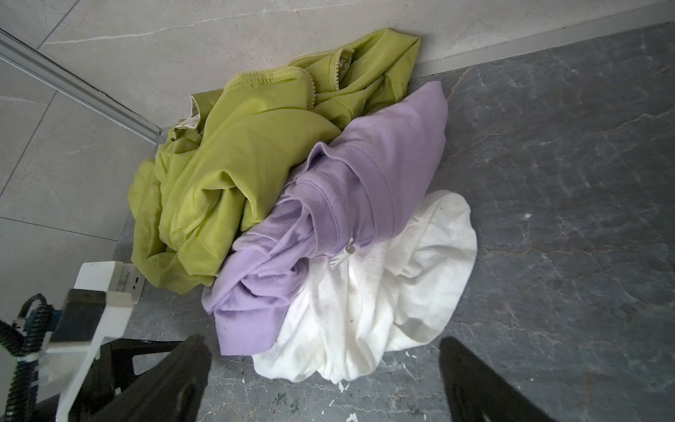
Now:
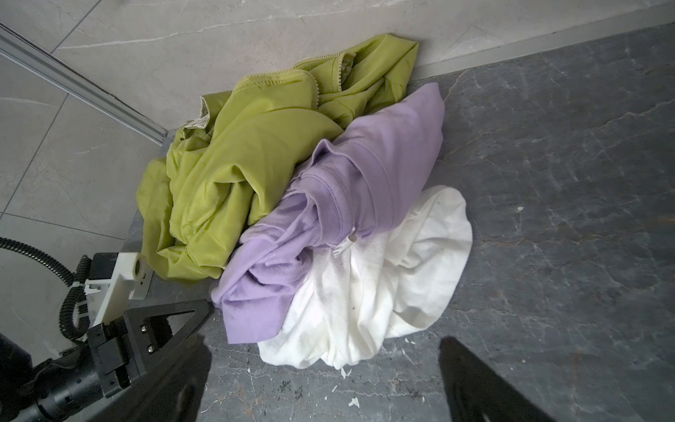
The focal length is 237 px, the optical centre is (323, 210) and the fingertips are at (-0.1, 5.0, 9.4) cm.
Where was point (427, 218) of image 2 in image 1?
[429, 225]
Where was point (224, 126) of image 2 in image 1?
[214, 127]
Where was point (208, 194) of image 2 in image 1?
[196, 201]
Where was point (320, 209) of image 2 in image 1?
[315, 219]
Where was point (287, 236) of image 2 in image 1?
[280, 248]
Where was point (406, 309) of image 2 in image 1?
[407, 321]
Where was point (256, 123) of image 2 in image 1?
[247, 125]
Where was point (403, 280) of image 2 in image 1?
[404, 290]
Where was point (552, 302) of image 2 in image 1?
[563, 317]
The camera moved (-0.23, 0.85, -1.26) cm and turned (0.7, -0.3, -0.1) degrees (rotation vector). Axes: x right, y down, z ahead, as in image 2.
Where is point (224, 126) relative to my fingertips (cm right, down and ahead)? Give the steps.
In image 1: (214, 127)
Lens distortion: small
With the camera's turn undone = (214, 127) rotated by (-0.7, 0.3, 0.1) degrees = (216, 130)
Shift in x = 216 − 224 = -8 px, too small to triangulate
Estimated depth ≈ 24.3 cm
Right of the camera ≈ -10.2 cm
Down from the camera ≈ -8.0 cm
Offset = (right, down, depth) − fingertips = (-10.2, -8.0, 24.3) − (-0.1, 5.0, 9.4) = (-10.1, -13.0, 14.9) cm
Would the fingertips close on that exact spot? no
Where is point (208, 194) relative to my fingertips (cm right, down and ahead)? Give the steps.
In image 1: (196, 201)
Lens distortion: small
With the camera's turn undone = (196, 201) rotated by (-0.7, 0.3, 0.1) degrees = (198, 204)
Shift in x = 198 − 208 = -10 px
Pixels from centre = 198 − 323 = -125 px
Depth = (focal length × move right − pixels from centre × move ahead) ÷ shift = (237 × (-0.23) − (-125) × (-1.26)) ÷ (-10) = (-54.51 − 157.5) ÷ (-10) = -212.01 ÷ (-10) = 21.2 cm
Right of the camera = (x − centre x) × depth ÷ focal length = (208 − 323) × 21.2 ÷ 237 = -10.3 cm
Down from the camera = (y − centre y) × depth ÷ focal length = (194 − 210) × 21.2 ÷ 237 = -1.4 cm
Offset = (right, down, depth) − fingertips = (-10.3, -1.4, 21.2) − (-0.1, 5.0, 9.4) = (-10.2, -6.4, 11.8) cm
Would the fingertips close on that exact spot? no
